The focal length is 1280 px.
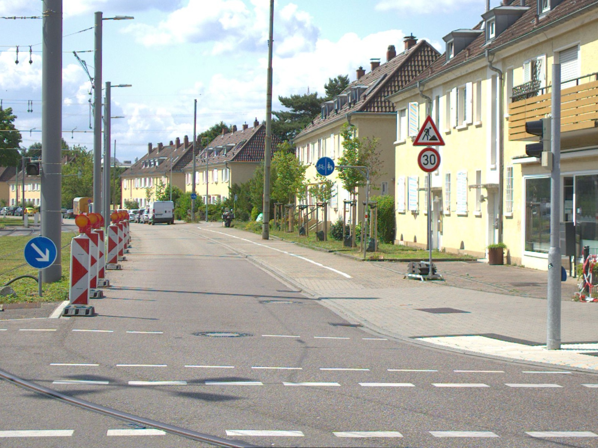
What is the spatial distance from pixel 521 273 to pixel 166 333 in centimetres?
1778

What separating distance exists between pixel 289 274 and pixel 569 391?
838 inches

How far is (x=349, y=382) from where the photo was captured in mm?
12297

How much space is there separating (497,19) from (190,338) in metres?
29.8

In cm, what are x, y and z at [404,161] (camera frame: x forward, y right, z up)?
(6520, 540, 316)

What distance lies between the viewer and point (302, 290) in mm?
27756

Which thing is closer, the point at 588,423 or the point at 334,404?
the point at 588,423

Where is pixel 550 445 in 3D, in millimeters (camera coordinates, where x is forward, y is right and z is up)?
(8809, 1731, -1516)

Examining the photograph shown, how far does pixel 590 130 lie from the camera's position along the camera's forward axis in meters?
28.1

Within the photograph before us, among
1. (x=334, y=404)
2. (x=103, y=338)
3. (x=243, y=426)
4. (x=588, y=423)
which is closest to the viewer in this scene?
(x=243, y=426)

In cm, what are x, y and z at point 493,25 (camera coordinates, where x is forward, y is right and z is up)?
(5252, 797, 808)

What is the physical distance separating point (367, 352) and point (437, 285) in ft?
44.8

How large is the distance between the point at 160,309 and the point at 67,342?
18.4ft

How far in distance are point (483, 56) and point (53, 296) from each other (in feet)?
81.3

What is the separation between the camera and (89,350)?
15.1 metres

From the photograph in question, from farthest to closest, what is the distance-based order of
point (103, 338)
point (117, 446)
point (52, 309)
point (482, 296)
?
1. point (482, 296)
2. point (52, 309)
3. point (103, 338)
4. point (117, 446)

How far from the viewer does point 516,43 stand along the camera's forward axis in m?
39.0

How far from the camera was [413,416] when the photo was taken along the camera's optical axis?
9.97 m

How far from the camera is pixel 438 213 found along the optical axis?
4877 centimetres

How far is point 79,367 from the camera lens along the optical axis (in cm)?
1292

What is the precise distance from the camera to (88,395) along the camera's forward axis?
10.8 m

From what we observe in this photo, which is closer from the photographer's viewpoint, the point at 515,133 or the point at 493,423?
the point at 493,423

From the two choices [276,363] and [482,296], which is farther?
[482,296]
